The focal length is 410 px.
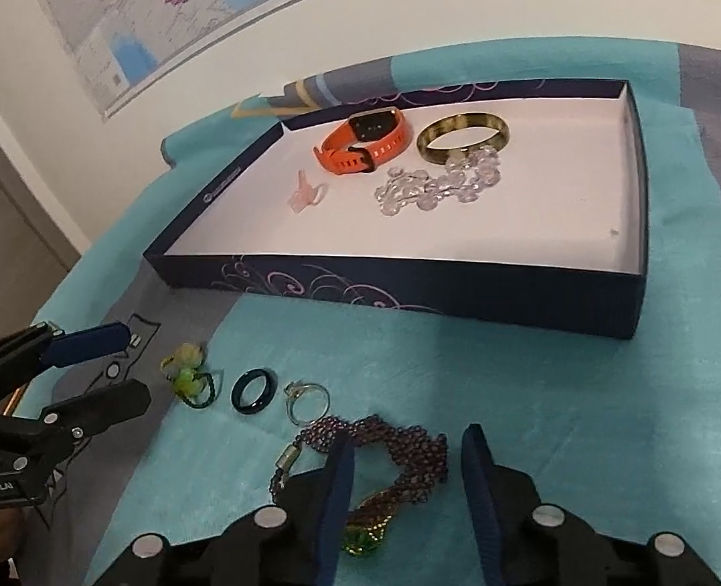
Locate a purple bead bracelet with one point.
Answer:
[394,459]

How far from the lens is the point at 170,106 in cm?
55.6

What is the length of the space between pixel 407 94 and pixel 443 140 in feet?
0.176

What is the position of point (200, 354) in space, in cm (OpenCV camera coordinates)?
(-8.5, 3.1, 20.4)

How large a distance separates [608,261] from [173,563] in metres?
0.178

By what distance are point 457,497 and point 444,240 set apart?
0.121 m

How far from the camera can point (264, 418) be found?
16.3cm

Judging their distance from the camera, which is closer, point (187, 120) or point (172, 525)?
point (172, 525)

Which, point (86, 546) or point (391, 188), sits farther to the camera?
point (391, 188)

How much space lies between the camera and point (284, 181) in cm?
32.1

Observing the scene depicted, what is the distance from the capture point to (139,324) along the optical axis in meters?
0.267

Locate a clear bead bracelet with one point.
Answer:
(436,185)

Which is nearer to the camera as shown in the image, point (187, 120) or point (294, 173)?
point (294, 173)

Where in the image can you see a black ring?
(253, 390)

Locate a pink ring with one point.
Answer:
[307, 194]

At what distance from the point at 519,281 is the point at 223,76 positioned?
502mm

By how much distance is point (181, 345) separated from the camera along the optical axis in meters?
0.227

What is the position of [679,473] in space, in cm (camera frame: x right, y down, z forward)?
(9.1, 5.0, 8.3)

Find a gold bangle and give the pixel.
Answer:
(461,138)

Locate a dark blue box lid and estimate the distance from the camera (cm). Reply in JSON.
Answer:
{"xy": [402, 288], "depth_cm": 16.1}

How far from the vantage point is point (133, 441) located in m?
0.188

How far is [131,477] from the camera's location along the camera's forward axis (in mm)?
170

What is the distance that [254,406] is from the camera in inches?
6.54
